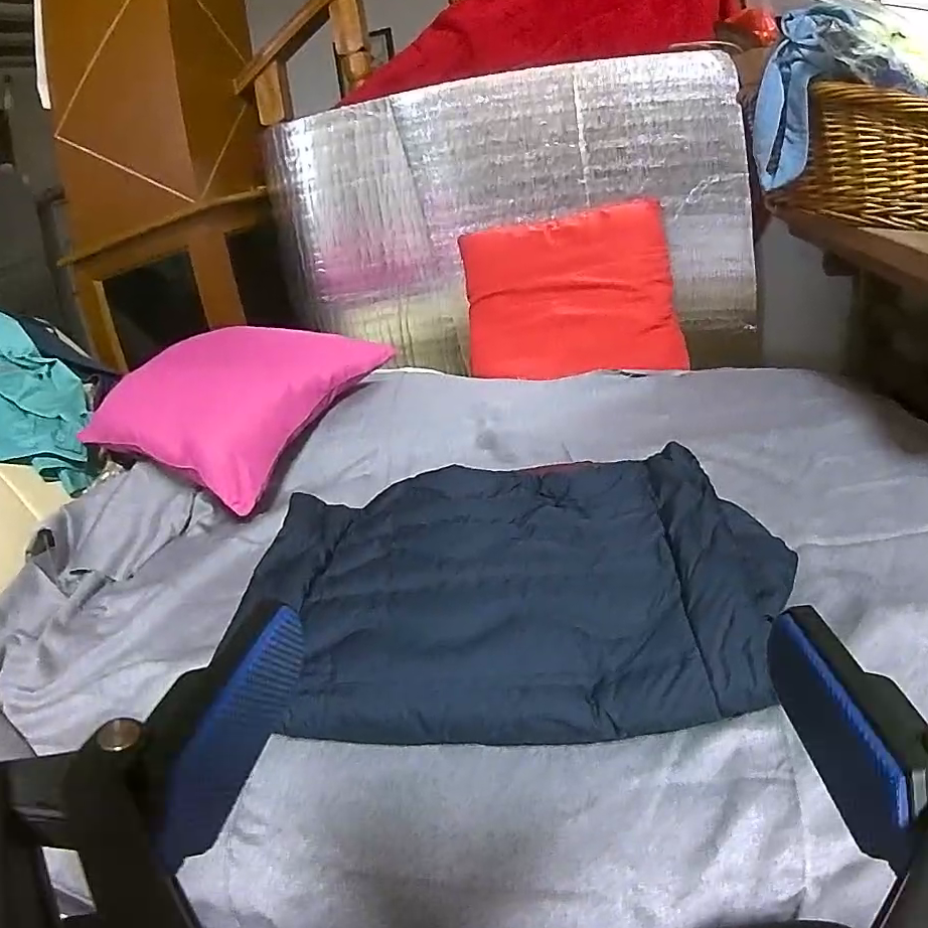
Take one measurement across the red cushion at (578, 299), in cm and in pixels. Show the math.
Actual size ≈ 39.0 cm
Opposite edges: (470, 321), (671, 282)
Apparent size = √((671 - 470)² + (321 - 282)²) = 205 px
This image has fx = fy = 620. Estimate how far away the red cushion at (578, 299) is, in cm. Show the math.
Distance from the camera = focal length · actual size / apparent size = 620 · 39.0 / 205 = 118.0 cm
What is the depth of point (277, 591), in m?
0.519
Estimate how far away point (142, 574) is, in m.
0.706
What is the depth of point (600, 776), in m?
0.386
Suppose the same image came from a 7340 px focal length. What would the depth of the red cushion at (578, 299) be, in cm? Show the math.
Distance from the camera = focal length · actual size / apparent size = 7340 · 39.0 / 205 = 1396.4 cm
